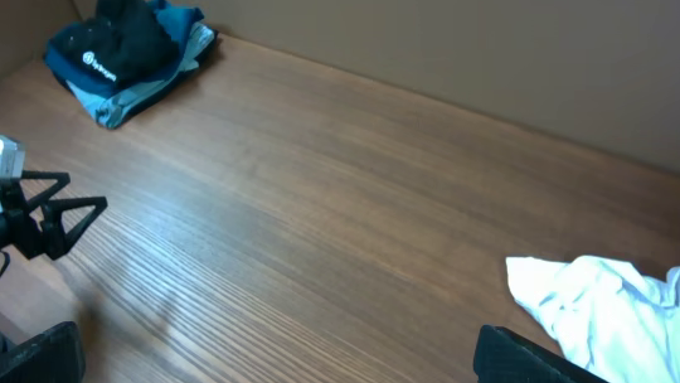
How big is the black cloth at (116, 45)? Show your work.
Physical span ≈ 17.4 cm
Edge pixels: (91, 76), (149, 7)
Apparent span = √((149 − 91)² + (76 − 7)²) = 90 px
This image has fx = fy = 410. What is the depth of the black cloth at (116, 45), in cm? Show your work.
Distance from the camera = focal length × physical span ÷ apparent span = 410 × 17.4 ÷ 90 = 79.3 cm
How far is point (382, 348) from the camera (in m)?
0.519
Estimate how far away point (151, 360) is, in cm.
52.6
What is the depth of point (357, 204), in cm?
65.4
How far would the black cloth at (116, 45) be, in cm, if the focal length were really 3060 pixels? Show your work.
Distance from the camera = focal length × physical span ÷ apparent span = 3060 × 17.4 ÷ 90 = 591.6 cm
